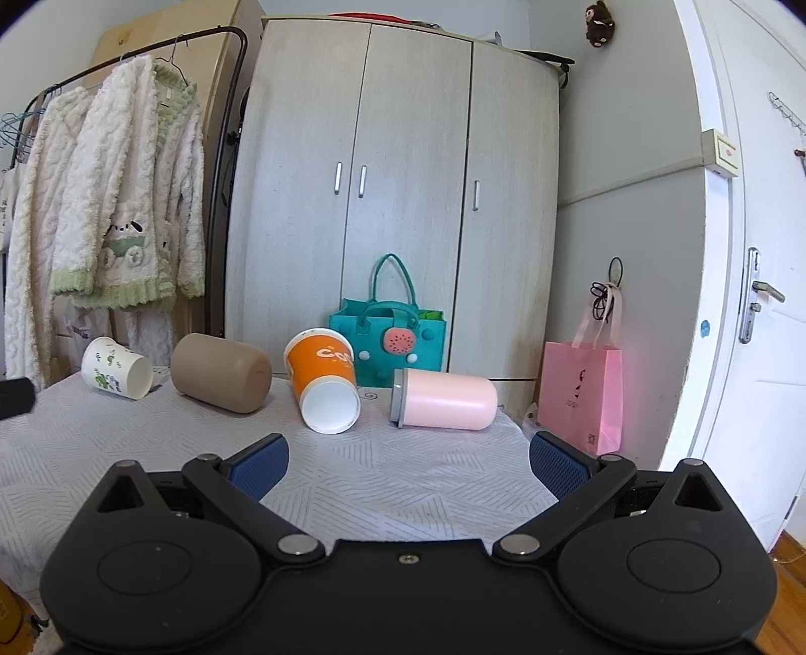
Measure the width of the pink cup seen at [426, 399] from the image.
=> Approximately 5.8 cm
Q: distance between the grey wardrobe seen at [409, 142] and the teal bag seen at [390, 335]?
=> Approximately 60.6 cm
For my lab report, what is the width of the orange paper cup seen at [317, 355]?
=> Approximately 6.7 cm
